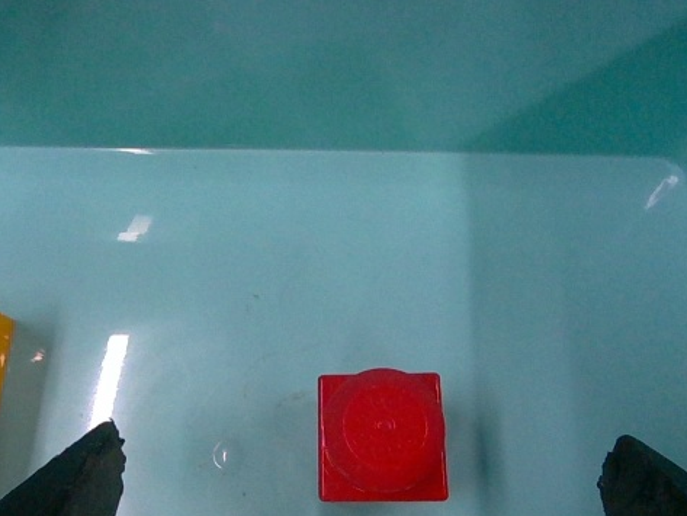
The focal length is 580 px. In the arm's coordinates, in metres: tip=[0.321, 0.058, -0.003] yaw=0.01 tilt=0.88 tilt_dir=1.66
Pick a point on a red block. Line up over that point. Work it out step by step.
Red block: pixel (382, 425)
Where the gripper would land: (360, 462)
Offset right in the picture ≈ 0.005 m
Offset up in the picture ≈ 0.008 m
Picture right, in the arm's axes = (cos(yaw), sin(yaw)) = (cos(0.01), sin(0.01)) = (1.000, 0.010)
Picture up, in the arm's axes = (-sin(yaw), cos(yaw)) = (-0.010, 1.000)
Move = offset right × picture right + offset up × picture up = 0.005 × (1.000, 0.010) + 0.008 × (-0.010, 1.000) = (0.005, 0.008) m
Target = tip + move = (0.321, 0.058) + (0.005, 0.008) = (0.326, 0.066) m
Length of the move = √(0.005² + 0.008²) = 0.009 m
Lined up already (within 0.02 m)? 0.009 < 0.02, so yes
